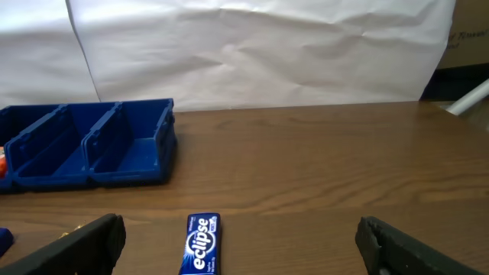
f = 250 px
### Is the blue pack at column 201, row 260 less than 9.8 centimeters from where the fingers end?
No

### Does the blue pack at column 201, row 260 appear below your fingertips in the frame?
Yes

